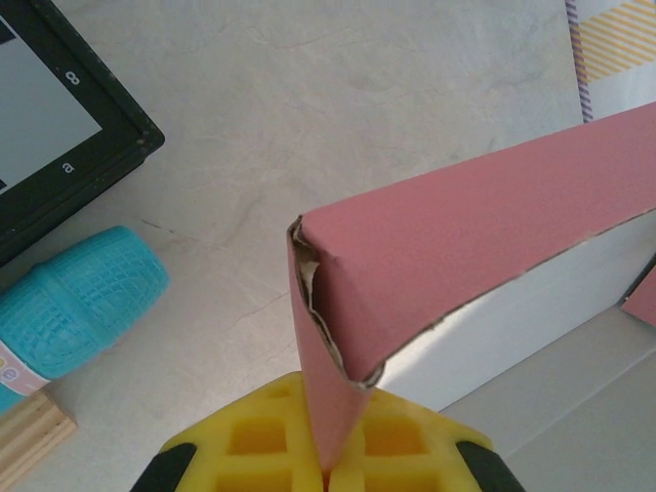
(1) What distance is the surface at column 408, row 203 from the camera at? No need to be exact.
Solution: 7 centimetres
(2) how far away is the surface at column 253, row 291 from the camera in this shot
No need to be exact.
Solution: 25 centimetres
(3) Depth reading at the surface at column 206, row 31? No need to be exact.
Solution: 24 centimetres
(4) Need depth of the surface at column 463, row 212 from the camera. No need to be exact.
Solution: 7 centimetres
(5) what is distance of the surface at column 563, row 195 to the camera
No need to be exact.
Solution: 7 centimetres
